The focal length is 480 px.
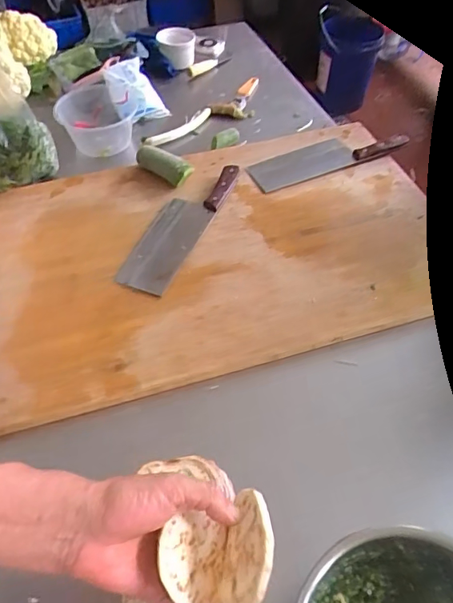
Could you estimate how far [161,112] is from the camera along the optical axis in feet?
3.66

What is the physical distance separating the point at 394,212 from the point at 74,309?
1.944ft

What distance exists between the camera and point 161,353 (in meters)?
0.70

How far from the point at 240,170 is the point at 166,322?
1.222 ft

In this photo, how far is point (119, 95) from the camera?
1.07m

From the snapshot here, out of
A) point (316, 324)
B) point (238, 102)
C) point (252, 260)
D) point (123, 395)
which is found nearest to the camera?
point (123, 395)

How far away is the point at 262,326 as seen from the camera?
730 millimetres

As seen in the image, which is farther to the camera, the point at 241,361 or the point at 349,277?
the point at 349,277

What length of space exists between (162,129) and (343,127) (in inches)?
16.07

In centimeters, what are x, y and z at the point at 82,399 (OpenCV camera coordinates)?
(-19.6, 13.3, 65.6)

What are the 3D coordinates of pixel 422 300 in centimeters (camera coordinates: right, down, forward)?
(30.2, -0.2, 74.5)

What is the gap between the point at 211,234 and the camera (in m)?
0.84

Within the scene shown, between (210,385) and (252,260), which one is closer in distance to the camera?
(210,385)

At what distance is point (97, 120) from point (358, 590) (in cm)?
104.4

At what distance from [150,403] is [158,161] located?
19.47 inches

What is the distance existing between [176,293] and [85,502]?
0.44 m

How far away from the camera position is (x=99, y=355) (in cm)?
69.7

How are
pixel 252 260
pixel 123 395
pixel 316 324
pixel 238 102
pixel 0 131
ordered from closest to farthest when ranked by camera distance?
pixel 123 395, pixel 316 324, pixel 252 260, pixel 0 131, pixel 238 102

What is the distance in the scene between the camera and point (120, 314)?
0.75m

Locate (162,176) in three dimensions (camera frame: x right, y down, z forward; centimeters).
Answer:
(-12.4, -24.4, 94.0)

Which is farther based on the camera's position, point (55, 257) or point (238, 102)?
point (238, 102)

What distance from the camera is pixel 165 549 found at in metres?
0.38

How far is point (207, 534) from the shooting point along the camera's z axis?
406 millimetres
